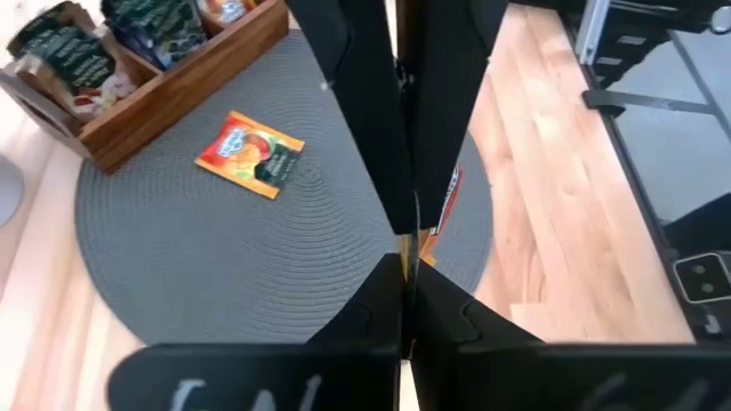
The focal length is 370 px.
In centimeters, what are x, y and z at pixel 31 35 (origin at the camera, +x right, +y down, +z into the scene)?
(-23.3, -11.9, 25.3)

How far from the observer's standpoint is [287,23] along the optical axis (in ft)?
1.323

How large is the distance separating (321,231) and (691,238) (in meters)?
0.391

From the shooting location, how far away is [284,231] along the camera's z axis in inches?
12.50

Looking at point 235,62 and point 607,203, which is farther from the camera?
point 607,203

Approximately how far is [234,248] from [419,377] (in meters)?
0.249

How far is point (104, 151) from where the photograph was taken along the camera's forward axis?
0.286 m

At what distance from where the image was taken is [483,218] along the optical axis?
366 mm

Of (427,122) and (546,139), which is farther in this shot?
(546,139)

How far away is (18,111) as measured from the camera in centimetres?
31.3

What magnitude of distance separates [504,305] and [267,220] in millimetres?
223

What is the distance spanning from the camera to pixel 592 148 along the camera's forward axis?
444mm

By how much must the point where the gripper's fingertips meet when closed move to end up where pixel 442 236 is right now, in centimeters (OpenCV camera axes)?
(5.9, 0.7, 23.7)

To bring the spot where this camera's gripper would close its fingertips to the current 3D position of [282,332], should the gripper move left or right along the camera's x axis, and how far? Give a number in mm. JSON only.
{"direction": "left", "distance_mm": 76}

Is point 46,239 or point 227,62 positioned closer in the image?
point 46,239

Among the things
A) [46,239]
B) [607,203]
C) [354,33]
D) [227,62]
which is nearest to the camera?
[354,33]

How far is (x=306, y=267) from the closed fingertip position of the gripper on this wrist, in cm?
21.0

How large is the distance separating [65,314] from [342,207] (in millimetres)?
219

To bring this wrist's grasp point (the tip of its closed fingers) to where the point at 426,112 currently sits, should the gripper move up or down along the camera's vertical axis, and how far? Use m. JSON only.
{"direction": "up", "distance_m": 0.037}

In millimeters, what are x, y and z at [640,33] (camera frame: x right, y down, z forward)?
(443, -286, 596)

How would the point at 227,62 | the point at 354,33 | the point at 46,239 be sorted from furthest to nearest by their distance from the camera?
1. the point at 227,62
2. the point at 46,239
3. the point at 354,33

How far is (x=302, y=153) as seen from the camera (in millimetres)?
353

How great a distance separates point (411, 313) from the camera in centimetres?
8.7

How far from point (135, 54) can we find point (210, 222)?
150mm

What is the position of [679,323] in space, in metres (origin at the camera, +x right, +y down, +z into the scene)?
(0.309, 0.115, 0.364)

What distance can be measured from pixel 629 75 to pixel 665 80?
58 mm

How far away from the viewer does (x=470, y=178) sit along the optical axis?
38.3cm
